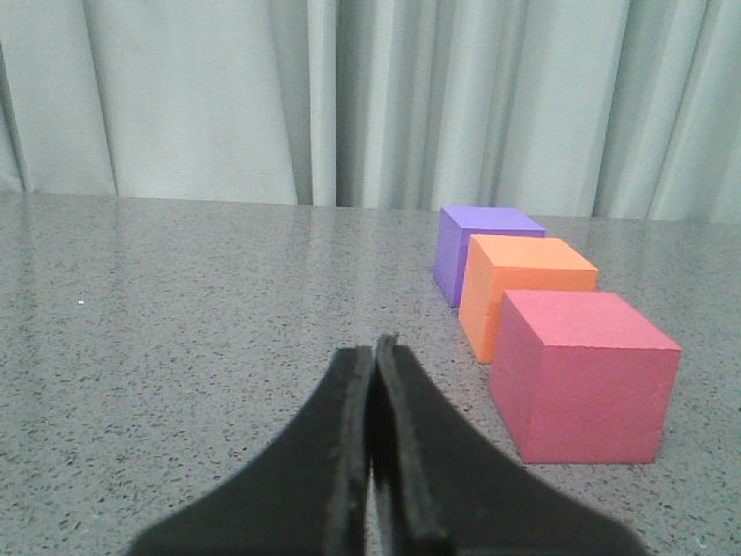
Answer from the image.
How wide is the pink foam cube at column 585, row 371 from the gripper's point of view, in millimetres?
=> 84 millimetres
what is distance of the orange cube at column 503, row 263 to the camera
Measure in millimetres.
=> 316 millimetres
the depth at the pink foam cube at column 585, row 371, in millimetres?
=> 238 millimetres
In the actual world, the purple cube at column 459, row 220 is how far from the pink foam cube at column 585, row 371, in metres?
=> 0.184 metres
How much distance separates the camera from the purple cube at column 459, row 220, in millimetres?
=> 406 millimetres
